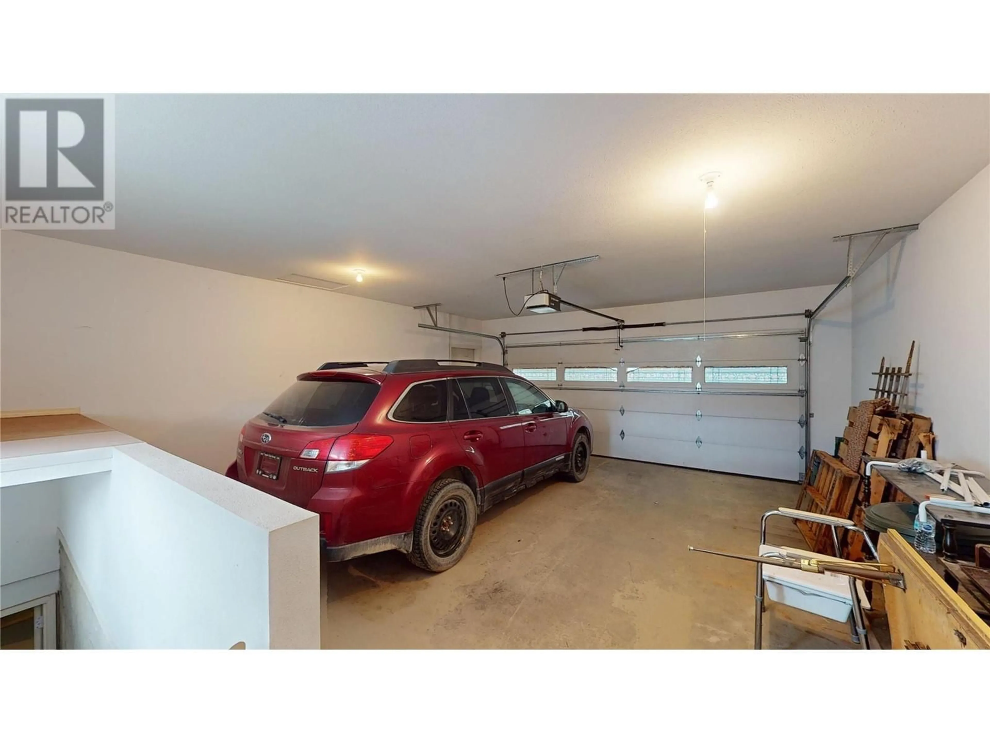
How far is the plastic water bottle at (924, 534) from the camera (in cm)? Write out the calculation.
Opposite edges: (928, 519), (928, 553)
True size ≈ 14.3 cm
Size in the image = 553 − 519 = 34 px
Focal length ≈ 320 px
Depth = focal length × true size ÷ size in the image = 320 × 14.3 ÷ 34 = 134.6 cm
